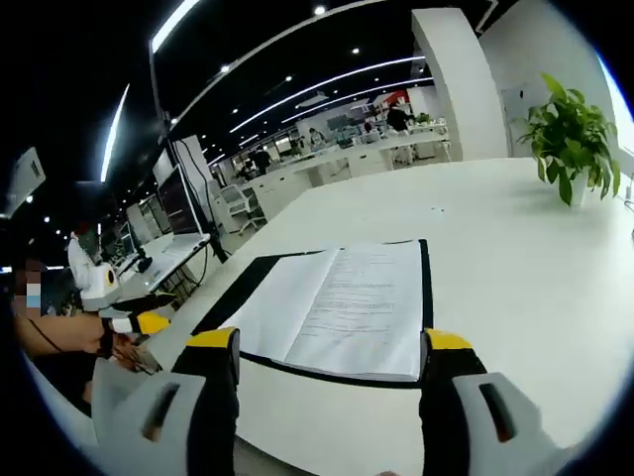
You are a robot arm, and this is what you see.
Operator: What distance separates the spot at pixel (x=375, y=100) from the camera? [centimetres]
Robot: 527.5 centimetres
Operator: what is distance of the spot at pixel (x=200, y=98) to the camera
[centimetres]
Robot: 246.3 centimetres
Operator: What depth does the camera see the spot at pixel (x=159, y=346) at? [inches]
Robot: 14.2 inches
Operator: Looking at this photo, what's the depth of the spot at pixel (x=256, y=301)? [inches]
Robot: 16.7 inches
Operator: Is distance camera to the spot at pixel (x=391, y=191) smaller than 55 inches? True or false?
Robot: true
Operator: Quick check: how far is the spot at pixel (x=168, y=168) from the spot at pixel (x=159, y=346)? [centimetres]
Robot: 438.9 centimetres
